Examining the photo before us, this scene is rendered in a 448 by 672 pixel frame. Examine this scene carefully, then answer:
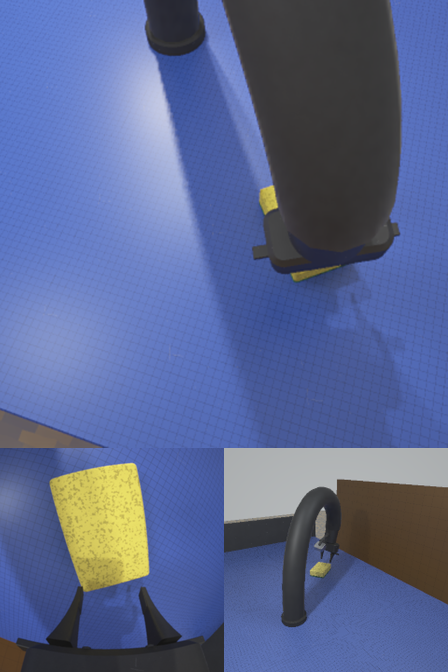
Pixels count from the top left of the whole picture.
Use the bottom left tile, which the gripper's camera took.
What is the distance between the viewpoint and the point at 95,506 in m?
0.10

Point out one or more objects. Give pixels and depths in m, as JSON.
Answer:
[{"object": "sponge", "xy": [103, 524], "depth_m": 0.113}]

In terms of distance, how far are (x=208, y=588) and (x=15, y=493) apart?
36.1 cm

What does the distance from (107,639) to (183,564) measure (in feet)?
0.64

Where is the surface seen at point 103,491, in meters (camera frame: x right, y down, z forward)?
(-0.007, -0.054, 0.101)

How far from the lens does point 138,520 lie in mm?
117

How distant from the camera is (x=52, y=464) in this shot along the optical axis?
106 mm

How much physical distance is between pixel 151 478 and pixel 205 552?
15.0 cm

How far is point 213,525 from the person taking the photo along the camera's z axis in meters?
0.18

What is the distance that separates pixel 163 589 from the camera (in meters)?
0.21

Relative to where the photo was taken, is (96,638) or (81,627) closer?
(81,627)

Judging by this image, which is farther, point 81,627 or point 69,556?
point 81,627

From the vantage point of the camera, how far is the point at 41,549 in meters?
0.14

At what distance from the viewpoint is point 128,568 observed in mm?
136

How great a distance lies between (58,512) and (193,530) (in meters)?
0.18

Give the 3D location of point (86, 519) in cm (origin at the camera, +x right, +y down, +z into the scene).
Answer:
(-2.1, -3.3, 10.8)

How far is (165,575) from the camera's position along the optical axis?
0.20m
